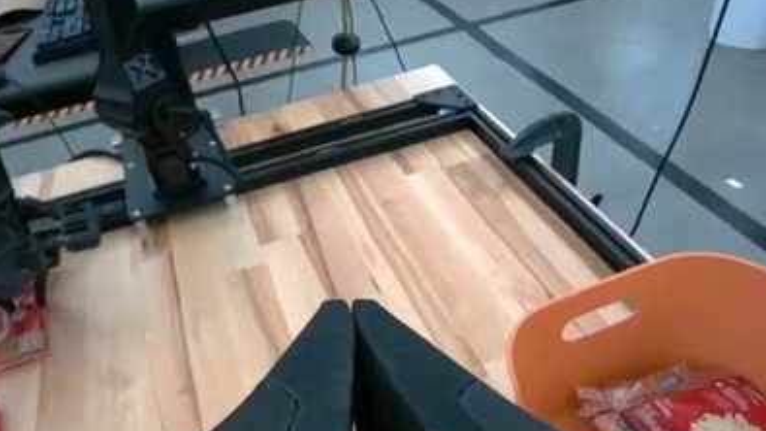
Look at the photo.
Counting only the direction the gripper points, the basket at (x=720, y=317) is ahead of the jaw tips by twenty-seven centimetres.
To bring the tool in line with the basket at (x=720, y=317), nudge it right.
